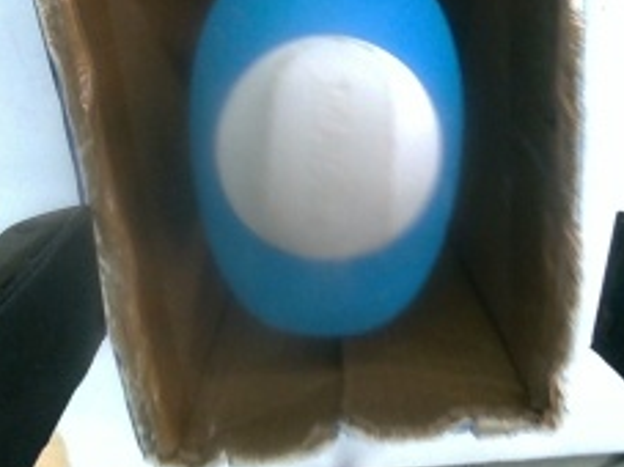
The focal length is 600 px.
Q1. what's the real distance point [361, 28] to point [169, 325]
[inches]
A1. 3.5

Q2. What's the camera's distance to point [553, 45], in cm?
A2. 11.1

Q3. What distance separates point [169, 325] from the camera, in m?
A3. 0.150

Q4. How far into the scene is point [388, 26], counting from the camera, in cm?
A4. 10.3

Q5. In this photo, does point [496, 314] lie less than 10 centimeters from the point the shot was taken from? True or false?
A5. False

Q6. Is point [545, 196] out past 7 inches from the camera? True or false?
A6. False

